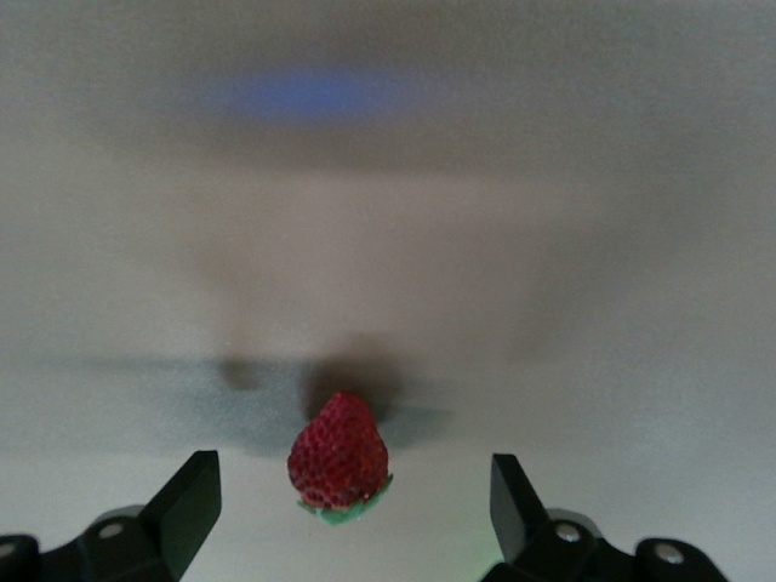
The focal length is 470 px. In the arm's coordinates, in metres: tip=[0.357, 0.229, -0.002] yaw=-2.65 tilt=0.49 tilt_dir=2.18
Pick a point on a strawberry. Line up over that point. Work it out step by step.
Strawberry: pixel (337, 460)
Spot straight below the gripper: (359, 454)
Gap right in the picture ≈ -0.005 m
Gap up in the picture ≈ 0.029 m
Picture right, in the arm's axes = (cos(yaw), sin(yaw)) = (cos(-2.65), sin(-2.65)) = (-0.882, -0.472)
Picture up, in the arm's axes = (-sin(yaw), cos(yaw)) = (0.472, -0.882)
Move = gap right × picture right + gap up × picture up = -0.005 × (-0.882, -0.472) + 0.029 × (0.472, -0.882) = (0.018, -0.023) m
New position = tip + move = (0.357, 0.229) + (0.018, -0.023) = (0.375, 0.206) m
Distance to move = √(0.018² + (-0.023)²) = 0.029 m
Lined up before the move (within 0.02 m)? 0.029 ≥ 0.02, so no
